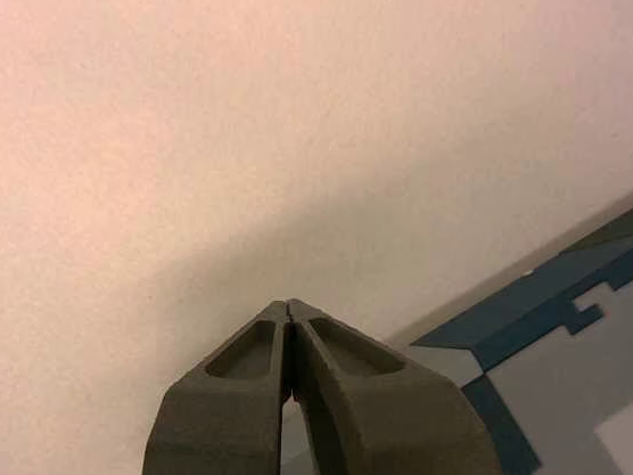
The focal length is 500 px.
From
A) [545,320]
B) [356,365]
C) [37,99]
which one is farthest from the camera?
[37,99]

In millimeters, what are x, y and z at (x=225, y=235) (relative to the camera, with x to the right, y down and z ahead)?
(-52, -1, 277)

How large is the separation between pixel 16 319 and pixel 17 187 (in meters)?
0.08

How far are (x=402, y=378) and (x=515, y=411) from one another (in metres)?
0.13

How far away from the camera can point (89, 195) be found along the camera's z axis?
270 mm

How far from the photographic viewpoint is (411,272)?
28.8 centimetres

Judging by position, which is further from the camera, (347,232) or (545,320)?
(347,232)

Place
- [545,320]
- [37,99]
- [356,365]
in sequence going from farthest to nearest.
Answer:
[37,99] → [545,320] → [356,365]

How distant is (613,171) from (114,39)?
31.3 cm

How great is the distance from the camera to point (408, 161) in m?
0.30

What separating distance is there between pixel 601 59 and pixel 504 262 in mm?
149

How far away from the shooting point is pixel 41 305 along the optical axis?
0.26m

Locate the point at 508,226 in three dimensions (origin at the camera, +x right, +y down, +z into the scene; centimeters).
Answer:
(11.0, -0.7, 30.1)

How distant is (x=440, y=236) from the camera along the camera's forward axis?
0.29 meters

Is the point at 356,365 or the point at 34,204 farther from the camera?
the point at 34,204

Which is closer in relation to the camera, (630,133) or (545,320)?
(545,320)

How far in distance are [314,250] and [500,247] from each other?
0.11 metres

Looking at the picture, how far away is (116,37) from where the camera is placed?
291 millimetres

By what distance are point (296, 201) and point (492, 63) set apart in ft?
0.50

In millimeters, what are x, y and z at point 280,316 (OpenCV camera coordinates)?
(-9, 20, 124)

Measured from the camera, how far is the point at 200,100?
0.953 ft

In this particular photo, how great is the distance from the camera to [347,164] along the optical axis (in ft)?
0.97

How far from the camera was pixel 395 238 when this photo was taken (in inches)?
11.44
